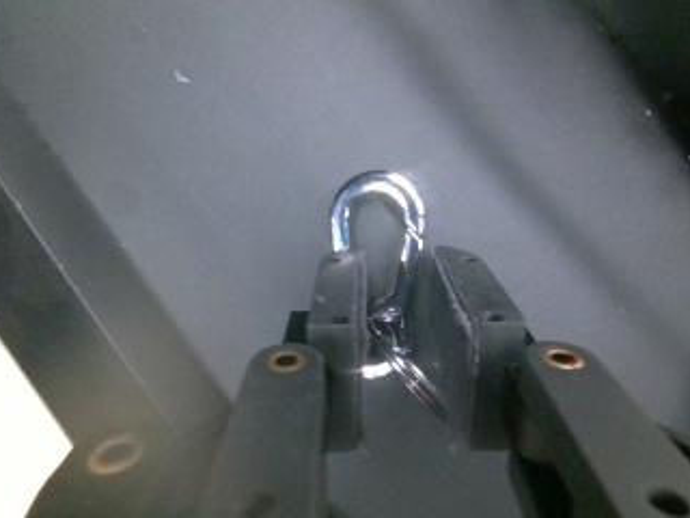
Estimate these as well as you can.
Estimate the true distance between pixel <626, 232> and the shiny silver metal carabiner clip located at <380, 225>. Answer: Straight line: 2.4 in.
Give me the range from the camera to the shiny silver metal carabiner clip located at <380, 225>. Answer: Approximately 4.6 in.
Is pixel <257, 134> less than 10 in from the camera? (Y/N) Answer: Y
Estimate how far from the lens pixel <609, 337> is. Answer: Close to 4.5 in.
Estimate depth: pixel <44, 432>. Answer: Roughly 5.0 in from the viewpoint.
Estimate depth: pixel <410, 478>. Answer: The depth is 4.6 in.
